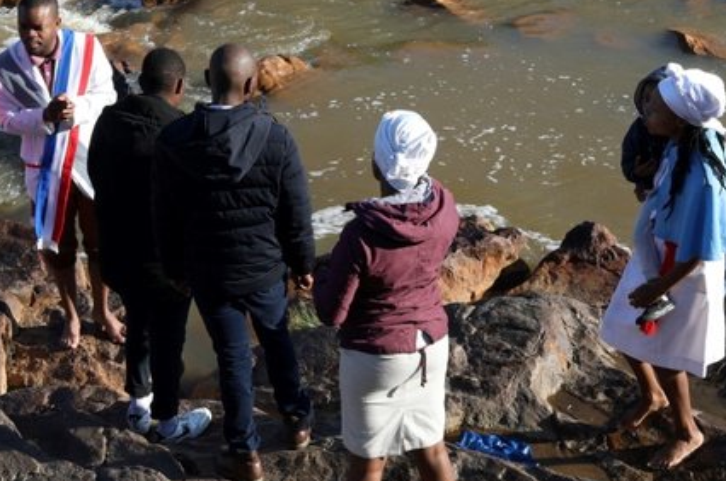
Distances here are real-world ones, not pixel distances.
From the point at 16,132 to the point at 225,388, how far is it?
1729 millimetres

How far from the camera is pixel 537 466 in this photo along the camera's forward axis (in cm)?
491

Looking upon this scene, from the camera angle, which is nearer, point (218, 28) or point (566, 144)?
point (566, 144)

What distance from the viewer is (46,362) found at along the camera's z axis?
5994 mm

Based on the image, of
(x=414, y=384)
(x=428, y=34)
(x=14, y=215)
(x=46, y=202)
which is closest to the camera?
(x=414, y=384)

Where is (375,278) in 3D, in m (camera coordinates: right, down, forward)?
(0.03, 0.10, 4.08)

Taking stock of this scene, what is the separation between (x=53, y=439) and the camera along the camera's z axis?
16.1 feet

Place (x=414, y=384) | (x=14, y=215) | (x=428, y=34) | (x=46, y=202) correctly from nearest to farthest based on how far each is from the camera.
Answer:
(x=414, y=384) < (x=46, y=202) < (x=14, y=215) < (x=428, y=34)

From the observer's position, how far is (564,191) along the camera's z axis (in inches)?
331

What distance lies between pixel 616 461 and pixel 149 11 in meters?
7.09

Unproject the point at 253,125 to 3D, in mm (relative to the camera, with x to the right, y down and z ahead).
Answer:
(-322, -337, 4393)

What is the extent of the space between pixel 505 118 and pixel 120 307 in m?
3.48

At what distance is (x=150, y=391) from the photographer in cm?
526

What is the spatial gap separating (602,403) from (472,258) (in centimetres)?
149

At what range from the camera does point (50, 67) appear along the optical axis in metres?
5.66

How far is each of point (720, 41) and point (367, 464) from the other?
6721mm

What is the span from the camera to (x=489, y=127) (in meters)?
9.16

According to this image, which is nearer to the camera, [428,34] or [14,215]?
[14,215]

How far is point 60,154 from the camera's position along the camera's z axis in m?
5.72

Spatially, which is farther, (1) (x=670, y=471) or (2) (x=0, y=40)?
(2) (x=0, y=40)

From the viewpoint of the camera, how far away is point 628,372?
5645mm

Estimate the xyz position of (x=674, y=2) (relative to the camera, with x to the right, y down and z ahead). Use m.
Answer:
(2.24, -1.72, 10.88)

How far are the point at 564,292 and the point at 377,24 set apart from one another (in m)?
4.64
